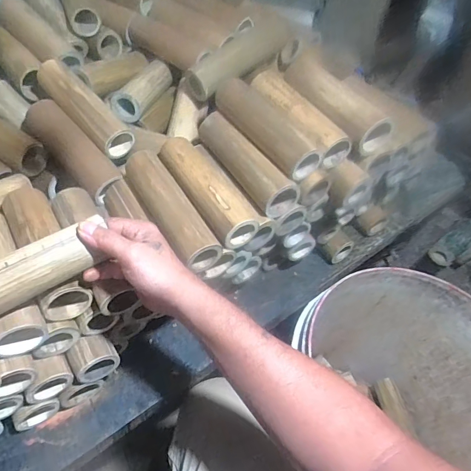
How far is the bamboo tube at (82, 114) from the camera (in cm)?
57.4
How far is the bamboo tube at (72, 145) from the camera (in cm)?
56.6
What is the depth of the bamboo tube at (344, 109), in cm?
55.4
